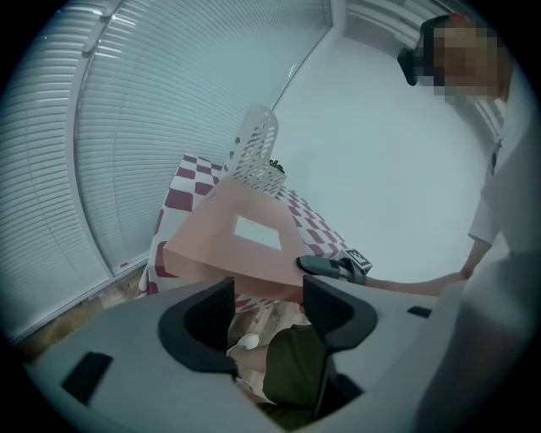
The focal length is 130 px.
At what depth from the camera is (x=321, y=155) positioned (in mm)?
834

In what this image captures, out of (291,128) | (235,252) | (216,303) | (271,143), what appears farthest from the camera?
(291,128)

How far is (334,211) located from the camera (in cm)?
88.0

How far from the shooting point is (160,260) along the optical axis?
0.151 m

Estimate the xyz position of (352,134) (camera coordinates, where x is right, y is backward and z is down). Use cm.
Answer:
(56.2, -69.3, -55.5)

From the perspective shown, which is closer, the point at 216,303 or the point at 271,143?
the point at 216,303

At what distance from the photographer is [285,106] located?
838 millimetres

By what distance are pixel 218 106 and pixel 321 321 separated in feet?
2.696

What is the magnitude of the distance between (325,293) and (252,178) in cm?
47.8

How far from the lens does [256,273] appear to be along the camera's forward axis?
15.5 cm

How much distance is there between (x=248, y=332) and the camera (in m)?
0.669

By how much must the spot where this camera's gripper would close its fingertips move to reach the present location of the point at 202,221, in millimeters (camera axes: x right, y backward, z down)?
(-95, -43, -47)

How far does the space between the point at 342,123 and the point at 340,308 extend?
1.059m

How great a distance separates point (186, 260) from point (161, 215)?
0.583 feet

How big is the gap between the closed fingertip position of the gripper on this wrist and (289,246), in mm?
136

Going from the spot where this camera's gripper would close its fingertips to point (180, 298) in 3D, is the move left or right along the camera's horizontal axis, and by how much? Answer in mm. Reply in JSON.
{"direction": "left", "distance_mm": 54}

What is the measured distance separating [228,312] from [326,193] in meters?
0.949

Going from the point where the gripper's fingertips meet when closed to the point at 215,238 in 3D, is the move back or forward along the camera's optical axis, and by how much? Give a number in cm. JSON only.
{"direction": "forward", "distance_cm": 3.3}

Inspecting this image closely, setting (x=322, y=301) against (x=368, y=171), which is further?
(x=368, y=171)

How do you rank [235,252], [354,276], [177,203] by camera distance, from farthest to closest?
[177,203]
[354,276]
[235,252]

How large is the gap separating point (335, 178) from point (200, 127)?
880mm

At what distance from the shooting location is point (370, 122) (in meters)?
0.609

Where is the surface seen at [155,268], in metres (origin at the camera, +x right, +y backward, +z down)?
(-0.169, -0.143, 0.077)

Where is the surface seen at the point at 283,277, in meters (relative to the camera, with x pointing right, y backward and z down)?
(0.019, -0.170, 0.087)

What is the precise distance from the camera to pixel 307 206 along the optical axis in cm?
82.7

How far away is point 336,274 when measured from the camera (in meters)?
0.199

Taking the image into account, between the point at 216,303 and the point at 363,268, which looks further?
the point at 363,268
